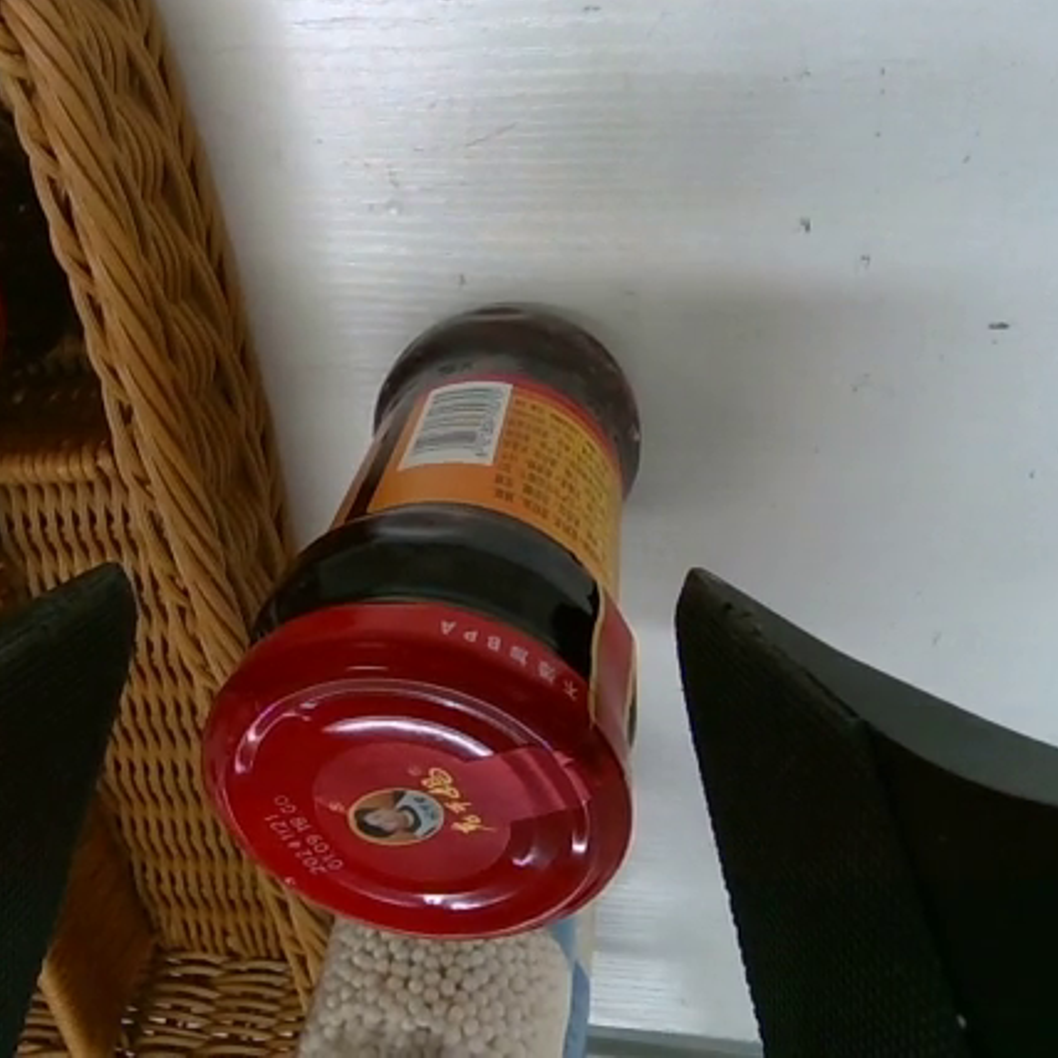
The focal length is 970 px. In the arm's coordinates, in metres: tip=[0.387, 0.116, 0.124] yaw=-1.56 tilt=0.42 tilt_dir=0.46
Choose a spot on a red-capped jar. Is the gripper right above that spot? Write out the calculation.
Red-capped jar: at (419, 734)
Spot straight below the gripper: (403, 586)
Gap right in the image ≈ 0.007 m
Gap up in the image ≈ -0.010 m
Image right, in the arm's axes = (cos(yaw), sin(yaw)) = (cos(-1.56), sin(-1.56)) = (0.011, -1.000)
Image up, in the arm's axes = (-sin(yaw), cos(yaw)) = (1.000, 0.011)
Move = gap right * image right + gap up * image up = 0.007 * (0.011, -1.000) + (-0.010) * (1.000, 0.011) = (-0.010, -0.007) m
New position = tip + move = (0.387, 0.116) + (-0.010, -0.007) = (0.377, 0.109) m
Length of the move = sqrt((-0.010)^2 + (-0.007)^2) = 0.012 m
Lined up (within 0.02 m)? 0.012 < 0.02, so yes
